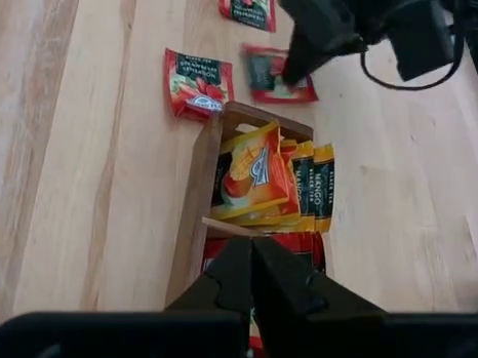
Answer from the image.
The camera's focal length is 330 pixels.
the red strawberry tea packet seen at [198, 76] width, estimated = 6.3cm
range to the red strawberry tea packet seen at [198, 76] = 29.6cm
